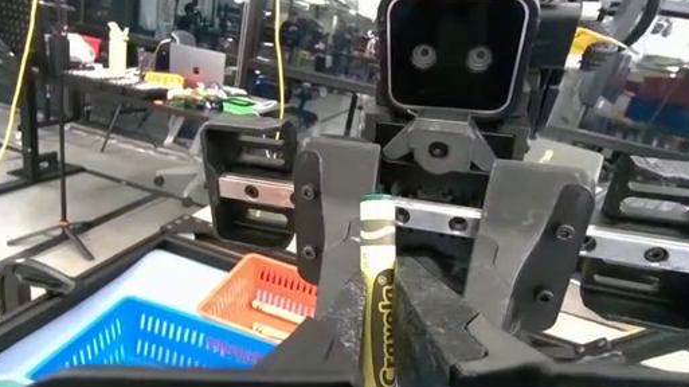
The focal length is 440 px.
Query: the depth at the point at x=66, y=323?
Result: Approximately 39.6 centimetres
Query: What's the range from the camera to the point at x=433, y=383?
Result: Approximately 6.3 centimetres
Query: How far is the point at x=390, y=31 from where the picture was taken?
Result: Approximately 14.7 centimetres
